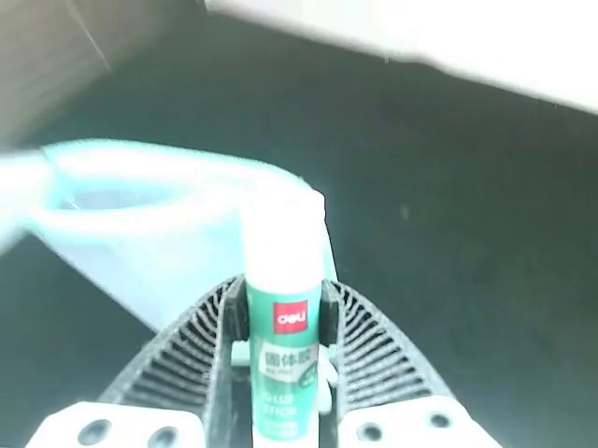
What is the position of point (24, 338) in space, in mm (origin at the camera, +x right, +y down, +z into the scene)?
(-251, 111, 393)

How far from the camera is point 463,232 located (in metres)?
0.382

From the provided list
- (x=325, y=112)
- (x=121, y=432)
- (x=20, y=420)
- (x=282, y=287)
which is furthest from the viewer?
(x=325, y=112)

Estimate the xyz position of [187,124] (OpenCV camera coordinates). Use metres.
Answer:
(-0.139, -0.119, 0.542)

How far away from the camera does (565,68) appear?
402 mm

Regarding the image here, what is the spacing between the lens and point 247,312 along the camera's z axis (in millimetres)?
124

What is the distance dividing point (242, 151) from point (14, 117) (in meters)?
0.307

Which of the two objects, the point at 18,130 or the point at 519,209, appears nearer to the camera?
the point at 519,209

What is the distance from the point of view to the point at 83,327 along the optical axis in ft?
1.273

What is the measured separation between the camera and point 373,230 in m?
0.404

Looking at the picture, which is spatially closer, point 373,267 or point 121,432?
point 121,432

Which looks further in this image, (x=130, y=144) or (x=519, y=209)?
(x=130, y=144)

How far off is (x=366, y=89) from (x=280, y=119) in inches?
4.39

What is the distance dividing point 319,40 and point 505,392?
49.1 centimetres

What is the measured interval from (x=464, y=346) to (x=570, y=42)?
0.942 feet

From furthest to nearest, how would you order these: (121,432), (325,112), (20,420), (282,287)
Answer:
(325,112), (20,420), (282,287), (121,432)

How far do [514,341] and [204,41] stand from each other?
0.577 meters

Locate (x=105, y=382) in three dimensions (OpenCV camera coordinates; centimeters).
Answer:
(-15.8, 13.6, 35.1)

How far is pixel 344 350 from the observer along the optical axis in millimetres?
99

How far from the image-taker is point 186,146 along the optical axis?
51.9 cm

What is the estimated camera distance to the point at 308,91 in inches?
21.24

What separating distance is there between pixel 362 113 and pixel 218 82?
21.2cm

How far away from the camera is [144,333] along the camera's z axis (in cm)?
37.2
